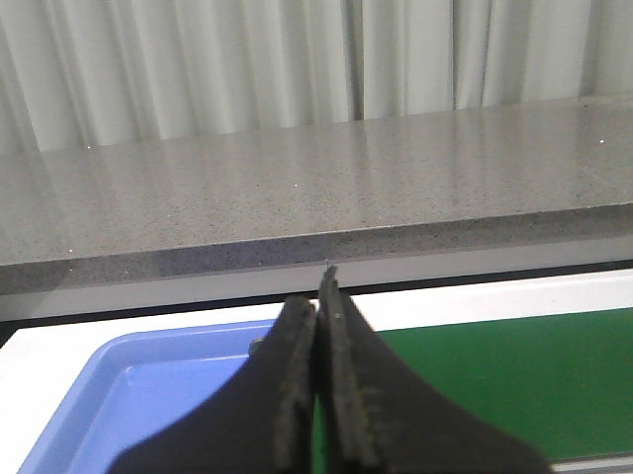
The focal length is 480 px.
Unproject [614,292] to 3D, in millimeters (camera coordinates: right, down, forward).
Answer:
(357, 94, 588)

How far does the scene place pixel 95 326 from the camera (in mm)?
631

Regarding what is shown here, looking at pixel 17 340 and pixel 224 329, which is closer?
pixel 224 329

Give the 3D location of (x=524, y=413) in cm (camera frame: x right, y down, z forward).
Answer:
(14.7, 14.1, 34.7)

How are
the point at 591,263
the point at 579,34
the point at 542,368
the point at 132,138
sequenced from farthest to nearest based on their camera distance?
the point at 132,138
the point at 579,34
the point at 591,263
the point at 542,368

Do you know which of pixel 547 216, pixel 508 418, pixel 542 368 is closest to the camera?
pixel 508 418

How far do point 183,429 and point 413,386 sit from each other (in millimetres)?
35

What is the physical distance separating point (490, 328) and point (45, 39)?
3.827 feet

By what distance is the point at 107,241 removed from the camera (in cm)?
64.5

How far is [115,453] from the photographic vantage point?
441 millimetres

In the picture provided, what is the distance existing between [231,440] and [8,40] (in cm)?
130.7

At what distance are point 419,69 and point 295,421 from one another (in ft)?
3.804

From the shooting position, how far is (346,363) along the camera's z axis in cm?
8.5

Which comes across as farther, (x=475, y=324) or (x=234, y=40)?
(x=234, y=40)

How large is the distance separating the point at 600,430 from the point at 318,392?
0.306 m

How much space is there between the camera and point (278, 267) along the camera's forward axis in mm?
624

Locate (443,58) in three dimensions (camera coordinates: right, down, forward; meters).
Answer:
(0.292, -0.362, 1.128)

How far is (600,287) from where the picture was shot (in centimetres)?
59.9

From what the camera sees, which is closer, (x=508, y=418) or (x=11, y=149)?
(x=508, y=418)

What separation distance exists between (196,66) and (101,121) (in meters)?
0.267

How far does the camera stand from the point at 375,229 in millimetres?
602

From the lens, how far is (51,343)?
60.7 centimetres

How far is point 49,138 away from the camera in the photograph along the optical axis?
1200 millimetres
